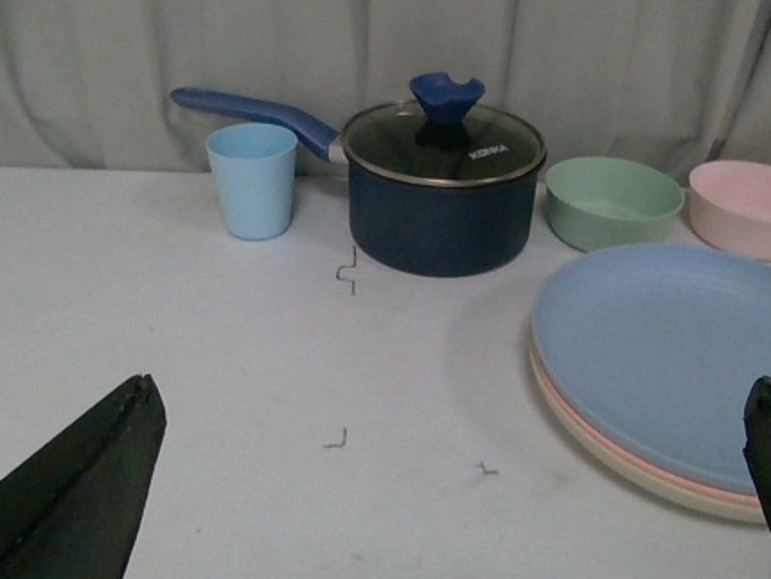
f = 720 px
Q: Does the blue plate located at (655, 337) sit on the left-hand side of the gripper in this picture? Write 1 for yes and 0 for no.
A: 0
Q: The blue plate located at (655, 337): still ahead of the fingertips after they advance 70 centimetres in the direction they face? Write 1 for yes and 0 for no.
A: 0
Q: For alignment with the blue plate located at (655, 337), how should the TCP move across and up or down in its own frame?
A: 19.0 centimetres right, 24.7 centimetres down
